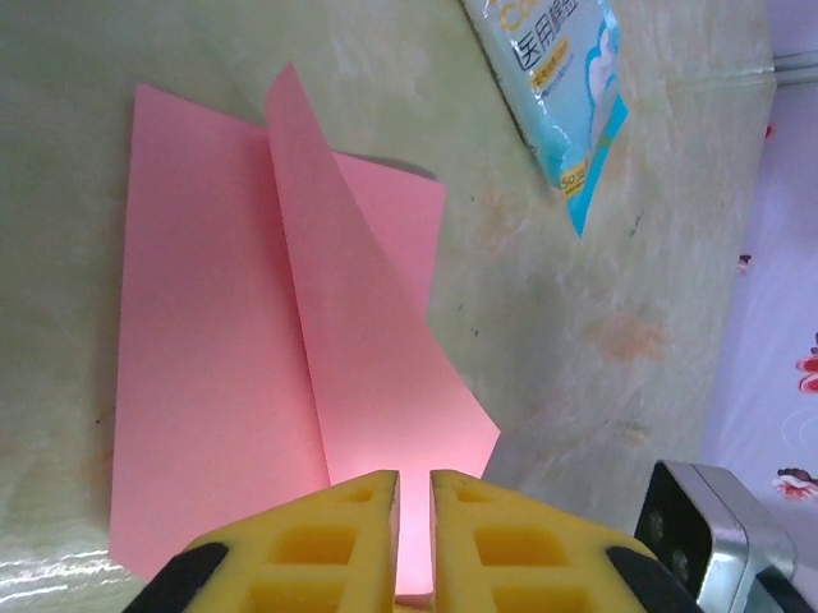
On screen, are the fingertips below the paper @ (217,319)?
yes
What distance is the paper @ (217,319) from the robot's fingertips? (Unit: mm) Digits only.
60
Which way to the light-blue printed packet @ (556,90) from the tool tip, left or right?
right
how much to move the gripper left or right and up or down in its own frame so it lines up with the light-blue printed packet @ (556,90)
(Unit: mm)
right by 52; up by 52
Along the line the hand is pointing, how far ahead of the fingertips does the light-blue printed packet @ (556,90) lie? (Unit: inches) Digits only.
5.3
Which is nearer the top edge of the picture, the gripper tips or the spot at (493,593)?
the gripper tips
